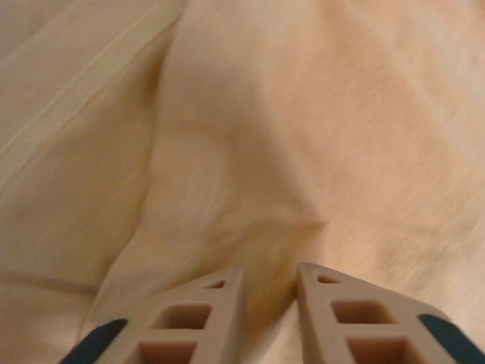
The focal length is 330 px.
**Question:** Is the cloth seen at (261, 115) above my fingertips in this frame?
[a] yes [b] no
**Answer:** a

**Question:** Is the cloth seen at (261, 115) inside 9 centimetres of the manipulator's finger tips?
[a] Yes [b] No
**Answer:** a

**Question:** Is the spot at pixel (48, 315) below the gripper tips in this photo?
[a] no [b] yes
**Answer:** b

